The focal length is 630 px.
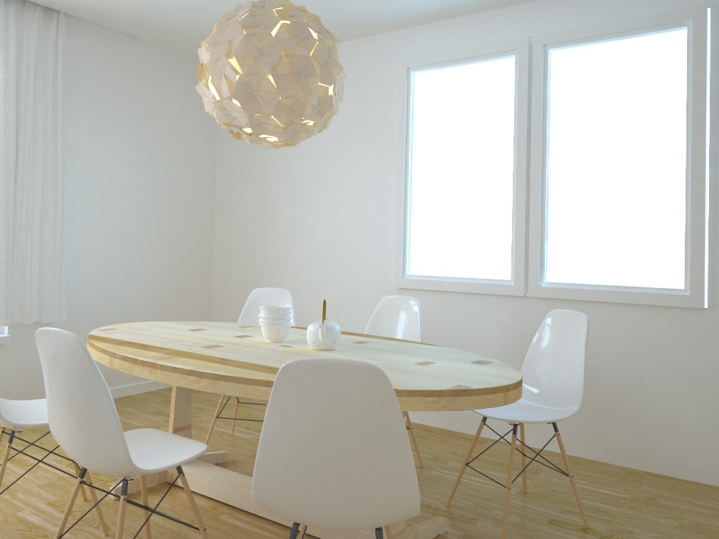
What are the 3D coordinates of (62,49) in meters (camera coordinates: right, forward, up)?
(-2.01, 4.18, 1.49)

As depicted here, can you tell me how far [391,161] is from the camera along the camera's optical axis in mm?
4386

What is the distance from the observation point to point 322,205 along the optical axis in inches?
187

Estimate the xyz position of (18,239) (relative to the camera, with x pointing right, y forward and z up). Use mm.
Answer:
(-2176, 4005, 193)

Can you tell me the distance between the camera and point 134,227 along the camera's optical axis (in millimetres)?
4798

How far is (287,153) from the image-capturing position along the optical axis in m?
4.95

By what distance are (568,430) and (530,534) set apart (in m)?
1.16

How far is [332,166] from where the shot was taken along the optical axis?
4690 mm

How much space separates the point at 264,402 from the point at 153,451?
2587mm

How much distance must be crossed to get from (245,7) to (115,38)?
8.36 feet

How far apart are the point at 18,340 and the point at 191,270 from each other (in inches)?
57.7

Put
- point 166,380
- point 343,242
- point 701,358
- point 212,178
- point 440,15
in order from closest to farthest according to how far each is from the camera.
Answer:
point 166,380 → point 701,358 → point 440,15 → point 343,242 → point 212,178

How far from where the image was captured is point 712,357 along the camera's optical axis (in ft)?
10.7

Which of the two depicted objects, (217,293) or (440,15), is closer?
(440,15)

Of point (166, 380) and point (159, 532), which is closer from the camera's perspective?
point (166, 380)

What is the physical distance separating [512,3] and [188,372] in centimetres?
299

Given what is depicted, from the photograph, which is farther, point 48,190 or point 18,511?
point 48,190

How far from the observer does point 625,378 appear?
3.52 meters

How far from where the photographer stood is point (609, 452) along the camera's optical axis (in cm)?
358

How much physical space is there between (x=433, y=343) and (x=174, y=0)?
9.10ft

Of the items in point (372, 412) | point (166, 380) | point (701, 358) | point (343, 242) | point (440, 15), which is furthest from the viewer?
point (343, 242)

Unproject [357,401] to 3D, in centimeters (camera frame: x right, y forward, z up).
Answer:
(-1, 151, -31)

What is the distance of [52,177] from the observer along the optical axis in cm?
420
